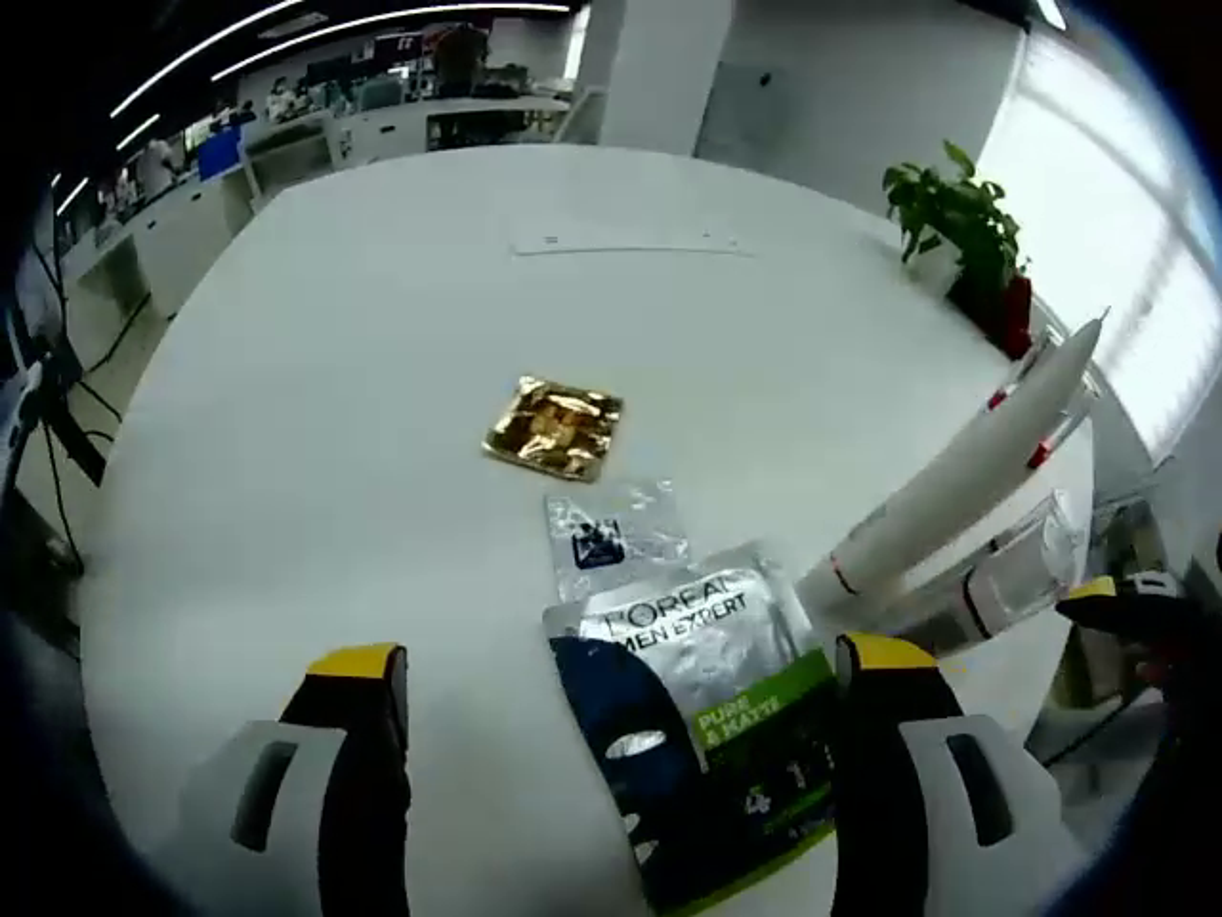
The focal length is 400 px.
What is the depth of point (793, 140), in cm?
198.7
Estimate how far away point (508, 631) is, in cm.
15.4
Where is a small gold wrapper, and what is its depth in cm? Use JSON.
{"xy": [558, 428], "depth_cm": 22.0}
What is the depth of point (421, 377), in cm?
23.0
